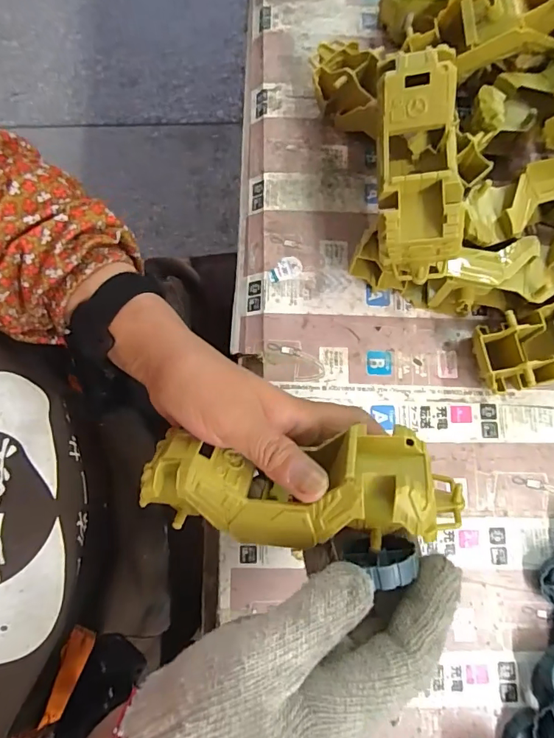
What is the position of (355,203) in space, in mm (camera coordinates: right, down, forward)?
(69, -145, 416)

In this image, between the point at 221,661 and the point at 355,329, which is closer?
the point at 221,661

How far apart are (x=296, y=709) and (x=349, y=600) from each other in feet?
0.17

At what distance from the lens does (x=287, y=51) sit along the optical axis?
1.498 feet

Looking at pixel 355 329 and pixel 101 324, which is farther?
pixel 355 329

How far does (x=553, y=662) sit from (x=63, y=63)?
170.0cm

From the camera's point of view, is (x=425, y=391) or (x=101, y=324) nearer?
(x=101, y=324)

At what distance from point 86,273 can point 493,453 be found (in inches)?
12.84

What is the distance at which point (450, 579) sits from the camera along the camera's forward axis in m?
0.23

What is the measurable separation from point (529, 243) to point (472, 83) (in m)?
0.18

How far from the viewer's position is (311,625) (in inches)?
8.17

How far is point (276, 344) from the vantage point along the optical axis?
38.2 cm

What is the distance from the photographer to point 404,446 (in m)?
0.25

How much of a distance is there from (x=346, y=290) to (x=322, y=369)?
0.07 metres

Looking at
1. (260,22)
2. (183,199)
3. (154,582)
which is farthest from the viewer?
(183,199)

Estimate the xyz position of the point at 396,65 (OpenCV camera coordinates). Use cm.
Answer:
(8.4, -21.6, 34.3)

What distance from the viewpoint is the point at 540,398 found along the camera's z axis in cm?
37.8

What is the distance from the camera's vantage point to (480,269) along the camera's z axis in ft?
1.11

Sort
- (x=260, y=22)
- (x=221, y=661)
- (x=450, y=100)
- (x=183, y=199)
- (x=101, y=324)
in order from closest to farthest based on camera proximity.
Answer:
(x=221, y=661)
(x=101, y=324)
(x=450, y=100)
(x=260, y=22)
(x=183, y=199)

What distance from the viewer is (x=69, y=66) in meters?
1.34

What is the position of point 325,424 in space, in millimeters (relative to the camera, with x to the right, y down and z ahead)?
(29, 35, 277)

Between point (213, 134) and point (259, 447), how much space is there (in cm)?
124.7

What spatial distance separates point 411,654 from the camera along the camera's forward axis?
0.690 feet
